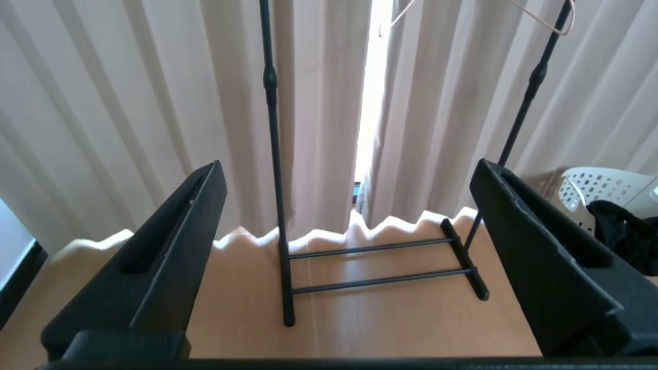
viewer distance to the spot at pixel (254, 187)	1.32 m
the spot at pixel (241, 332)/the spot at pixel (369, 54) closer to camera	the spot at pixel (369, 54)
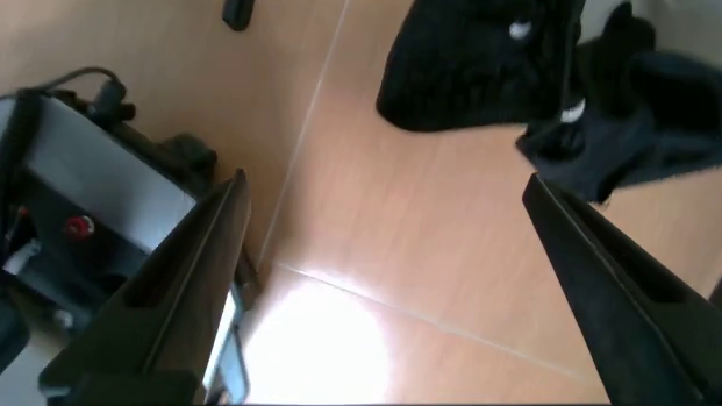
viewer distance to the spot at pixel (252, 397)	0.80 m
